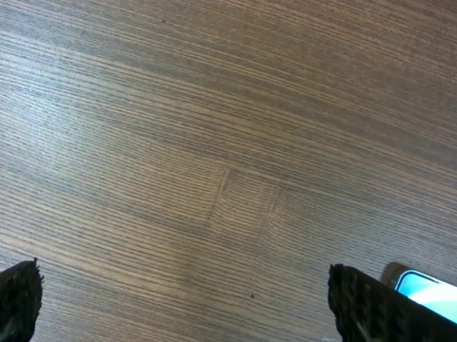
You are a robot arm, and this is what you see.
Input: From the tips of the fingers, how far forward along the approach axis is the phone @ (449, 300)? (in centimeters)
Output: The phone @ (449, 300): 8 cm.
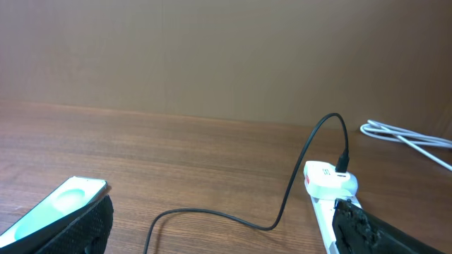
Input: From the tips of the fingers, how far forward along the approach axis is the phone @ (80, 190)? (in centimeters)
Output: The phone @ (80, 190): 21 cm.
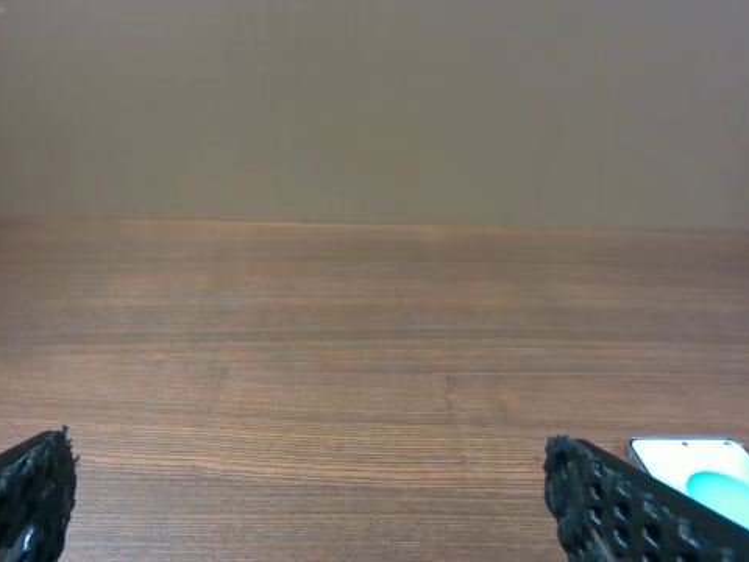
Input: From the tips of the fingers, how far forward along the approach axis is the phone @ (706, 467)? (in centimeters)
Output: The phone @ (706, 467): 15 cm.
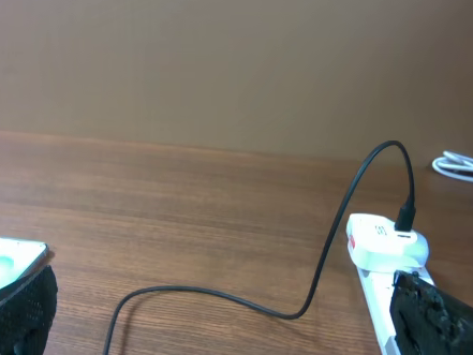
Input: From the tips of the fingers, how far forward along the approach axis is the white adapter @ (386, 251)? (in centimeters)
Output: The white adapter @ (386, 251): 19 cm.
